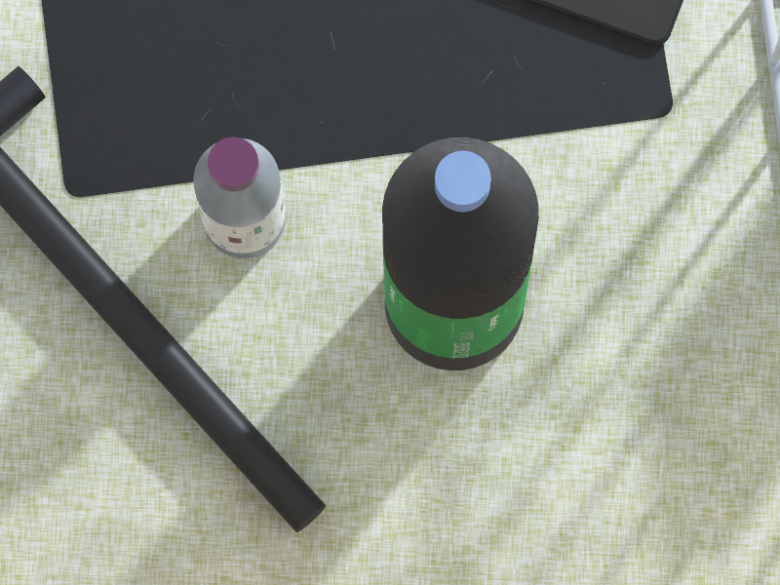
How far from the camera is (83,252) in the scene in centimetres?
205.5

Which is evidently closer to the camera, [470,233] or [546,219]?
[470,233]

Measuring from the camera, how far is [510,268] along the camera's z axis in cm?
183.5

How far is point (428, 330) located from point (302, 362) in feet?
0.436

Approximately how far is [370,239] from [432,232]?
27.7 cm

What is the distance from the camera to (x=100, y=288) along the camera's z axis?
204.8cm

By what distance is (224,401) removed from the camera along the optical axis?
2036mm

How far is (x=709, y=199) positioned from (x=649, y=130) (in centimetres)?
5.9

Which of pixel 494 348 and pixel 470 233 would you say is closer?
pixel 470 233

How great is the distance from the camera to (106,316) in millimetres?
2050

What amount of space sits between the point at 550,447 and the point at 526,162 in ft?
0.603

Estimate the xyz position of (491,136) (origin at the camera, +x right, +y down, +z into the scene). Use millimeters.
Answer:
(65, -99, 2094)

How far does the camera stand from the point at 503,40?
2108mm

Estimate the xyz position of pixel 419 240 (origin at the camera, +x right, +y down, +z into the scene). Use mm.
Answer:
(16, -29, 1817)

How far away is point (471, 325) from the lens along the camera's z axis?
193.2cm

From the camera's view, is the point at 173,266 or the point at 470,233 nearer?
the point at 470,233

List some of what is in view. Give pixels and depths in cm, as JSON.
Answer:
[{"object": "bottle", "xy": [240, 197], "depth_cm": 196.5}]

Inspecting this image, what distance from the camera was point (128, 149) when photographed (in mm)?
2093
